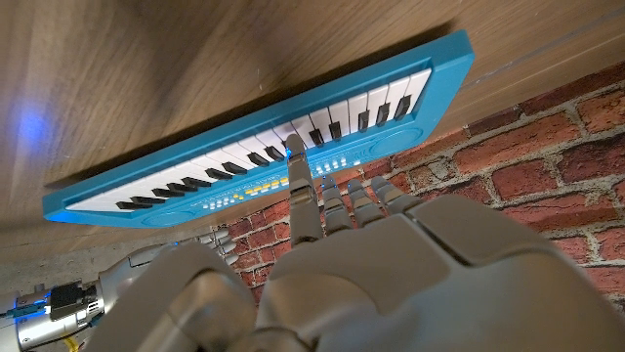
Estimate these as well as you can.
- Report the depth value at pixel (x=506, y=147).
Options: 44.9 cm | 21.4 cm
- 44.9 cm
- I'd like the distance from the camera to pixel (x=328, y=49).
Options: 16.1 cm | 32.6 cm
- 16.1 cm
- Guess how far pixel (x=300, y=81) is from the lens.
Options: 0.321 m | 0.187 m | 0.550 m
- 0.187 m
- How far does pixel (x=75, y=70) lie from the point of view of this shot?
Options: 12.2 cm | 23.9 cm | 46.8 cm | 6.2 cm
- 12.2 cm
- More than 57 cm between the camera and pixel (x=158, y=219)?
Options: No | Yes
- No
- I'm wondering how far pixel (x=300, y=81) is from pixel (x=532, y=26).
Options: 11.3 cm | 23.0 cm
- 23.0 cm
